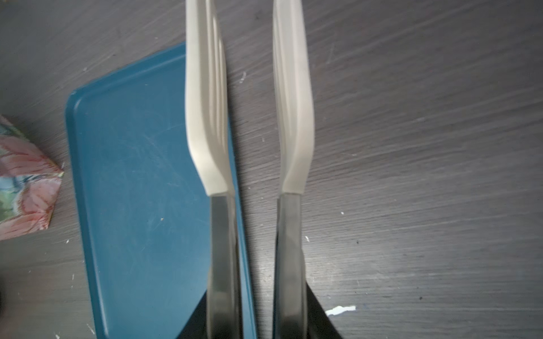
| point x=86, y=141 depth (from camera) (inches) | 11.2 |
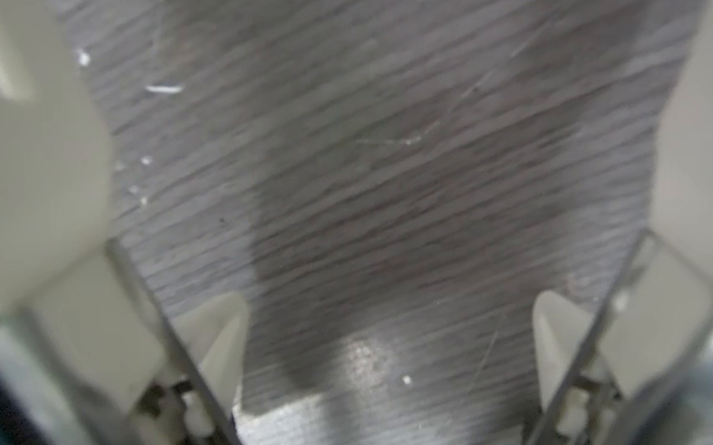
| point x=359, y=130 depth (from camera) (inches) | 3.1 |
